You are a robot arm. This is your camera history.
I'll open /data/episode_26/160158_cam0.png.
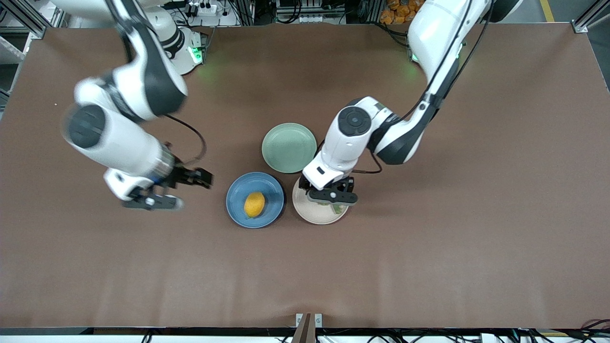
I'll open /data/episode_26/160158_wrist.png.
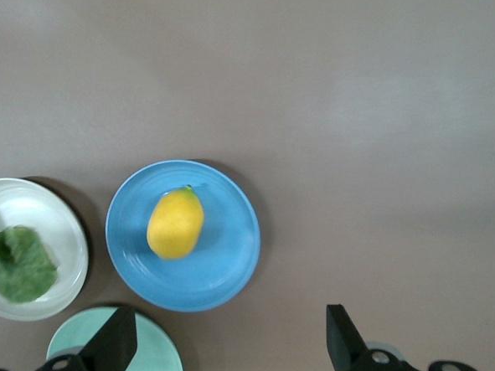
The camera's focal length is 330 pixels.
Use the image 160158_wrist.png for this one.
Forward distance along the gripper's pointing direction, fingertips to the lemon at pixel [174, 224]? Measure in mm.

201

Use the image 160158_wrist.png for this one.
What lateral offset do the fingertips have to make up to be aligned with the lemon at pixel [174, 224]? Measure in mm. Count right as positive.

-75

